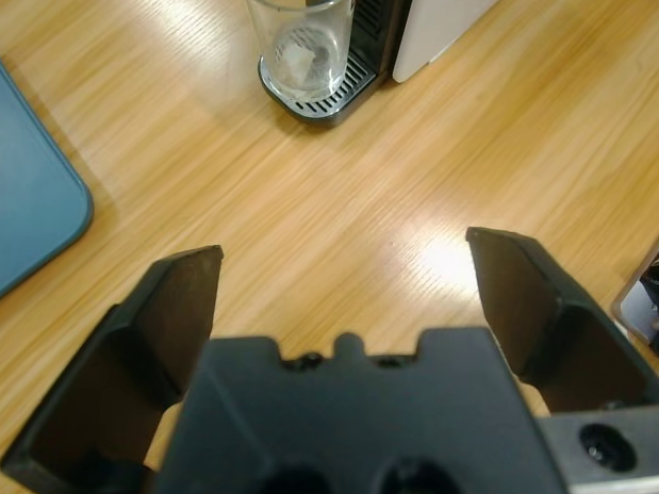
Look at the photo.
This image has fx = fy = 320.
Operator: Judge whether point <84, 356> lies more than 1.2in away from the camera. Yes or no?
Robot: Yes.
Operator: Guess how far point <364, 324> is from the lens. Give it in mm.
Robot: 257mm.
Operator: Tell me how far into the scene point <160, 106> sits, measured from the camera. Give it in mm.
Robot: 292mm.
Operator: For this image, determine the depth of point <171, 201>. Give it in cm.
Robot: 27.4cm.
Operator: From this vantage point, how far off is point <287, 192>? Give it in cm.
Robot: 27.9cm.
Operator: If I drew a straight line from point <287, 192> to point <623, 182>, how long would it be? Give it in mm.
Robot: 312mm.
